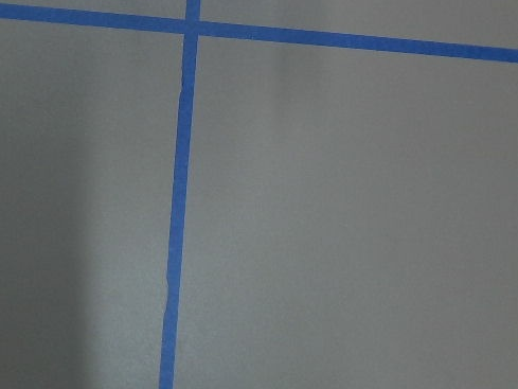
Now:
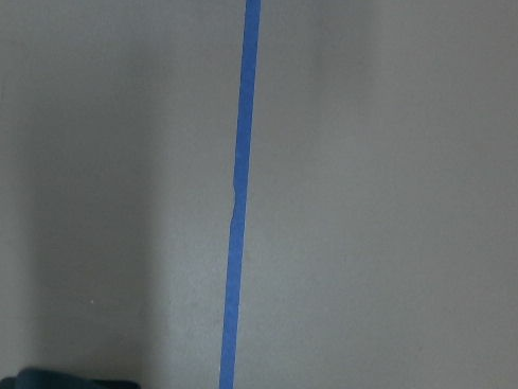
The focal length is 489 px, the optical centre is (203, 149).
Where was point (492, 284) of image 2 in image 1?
[409, 366]
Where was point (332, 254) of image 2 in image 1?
[262, 343]
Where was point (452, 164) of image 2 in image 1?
[373, 255]
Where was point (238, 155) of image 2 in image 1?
[172, 249]
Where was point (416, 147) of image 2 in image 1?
[340, 240]
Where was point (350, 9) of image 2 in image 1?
[277, 110]
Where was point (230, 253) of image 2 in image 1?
[163, 345]
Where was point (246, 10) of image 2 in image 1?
[179, 109]
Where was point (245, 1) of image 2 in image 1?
[178, 101]
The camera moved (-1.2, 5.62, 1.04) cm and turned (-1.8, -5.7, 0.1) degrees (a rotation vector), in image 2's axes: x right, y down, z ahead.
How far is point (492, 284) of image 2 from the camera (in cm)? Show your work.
In image 1: (409, 366)
Lens distortion: small
Corrected for the turn = (409, 366) rotated by (1.8, 5.7, -0.1) degrees = (466, 357)
Disparity in y = 357 - 284 = 73 px
Pixels from centre = 357 - 149 = 208 px
Depth = (focal length · move down - pixels from centre · move ahead) / disparity = (489 · 5.62 - 208 · 1.04) / 73 = (2748.18 - 216.32) / 73 = 2531.86 / 73 = 34.7 cm
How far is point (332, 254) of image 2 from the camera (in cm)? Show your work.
In image 1: (262, 343)
Lens distortion: small
Corrected for the turn = (262, 343) rotated by (1.8, 5.7, -0.1) degrees = (311, 328)
Disparity in y = 328 - 254 = 74 px
Pixels from centre = 328 - 149 = 179 px
Depth = (focal length · move down - pixels from centre · move ahead) / disparity = (489 · 5.62 - 179 · 1.04) / 74 = (2748.18 - 186.16) / 74 = 2562.02 / 74 = 34.6 cm
